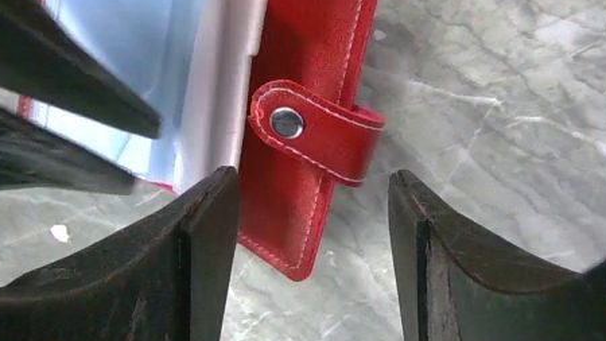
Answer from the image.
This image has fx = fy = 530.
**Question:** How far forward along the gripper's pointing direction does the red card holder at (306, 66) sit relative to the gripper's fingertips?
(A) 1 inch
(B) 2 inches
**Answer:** A

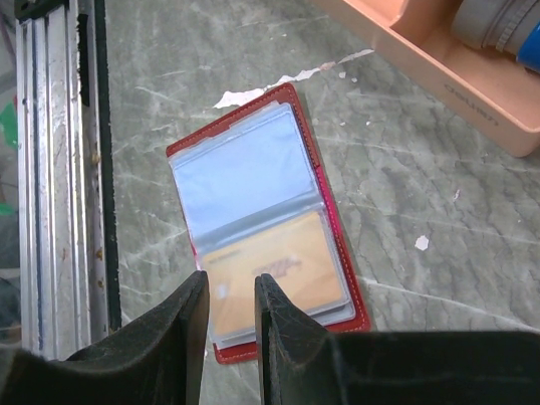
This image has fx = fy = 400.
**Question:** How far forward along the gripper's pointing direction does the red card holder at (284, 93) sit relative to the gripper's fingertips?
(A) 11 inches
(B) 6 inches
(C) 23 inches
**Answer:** B

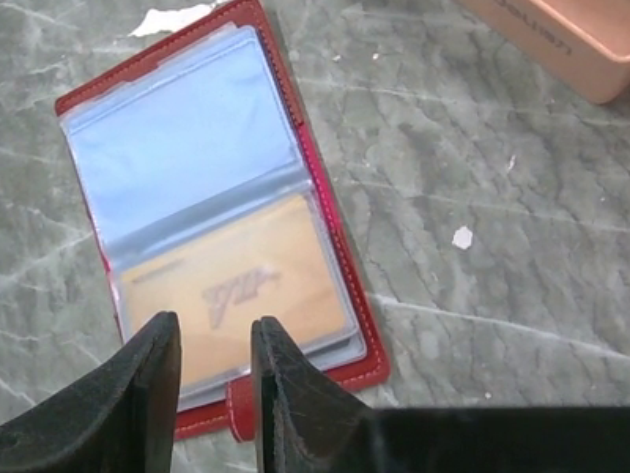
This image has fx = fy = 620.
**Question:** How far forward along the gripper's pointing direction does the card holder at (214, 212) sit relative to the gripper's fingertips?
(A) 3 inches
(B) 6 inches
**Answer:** A

